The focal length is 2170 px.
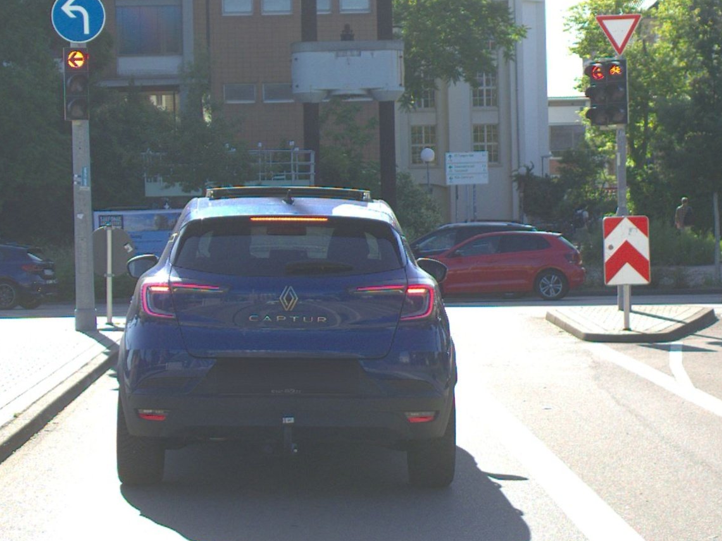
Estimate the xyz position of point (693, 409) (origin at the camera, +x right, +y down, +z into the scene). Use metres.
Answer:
(2.51, 1.05, 16.42)

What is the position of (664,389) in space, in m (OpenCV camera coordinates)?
(2.55, 0.99, 18.24)

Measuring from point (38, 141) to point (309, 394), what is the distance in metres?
55.8

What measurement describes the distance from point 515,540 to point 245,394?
1530mm

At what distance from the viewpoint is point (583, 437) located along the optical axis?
47.4ft

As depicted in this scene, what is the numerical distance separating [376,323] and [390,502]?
0.96m

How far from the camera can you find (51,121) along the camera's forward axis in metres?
62.9

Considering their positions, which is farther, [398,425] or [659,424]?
[659,424]

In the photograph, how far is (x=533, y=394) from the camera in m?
17.6

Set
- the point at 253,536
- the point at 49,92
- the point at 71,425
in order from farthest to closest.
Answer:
the point at 49,92, the point at 71,425, the point at 253,536

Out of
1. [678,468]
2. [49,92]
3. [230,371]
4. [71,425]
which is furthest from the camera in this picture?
[49,92]

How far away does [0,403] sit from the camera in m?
15.3

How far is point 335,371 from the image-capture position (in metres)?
10.8

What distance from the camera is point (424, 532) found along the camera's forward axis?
10.2 meters

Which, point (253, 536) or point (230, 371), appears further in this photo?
point (230, 371)

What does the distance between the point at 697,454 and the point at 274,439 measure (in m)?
3.71

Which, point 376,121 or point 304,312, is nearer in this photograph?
point 304,312

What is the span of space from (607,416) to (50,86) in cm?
4884

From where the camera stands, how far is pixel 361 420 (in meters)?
10.8

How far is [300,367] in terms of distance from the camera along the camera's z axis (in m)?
10.8

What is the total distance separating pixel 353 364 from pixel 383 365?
0.49 ft

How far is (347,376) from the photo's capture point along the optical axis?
35.6ft

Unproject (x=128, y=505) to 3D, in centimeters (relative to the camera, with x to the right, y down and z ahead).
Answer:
(-118, 118, 1096)
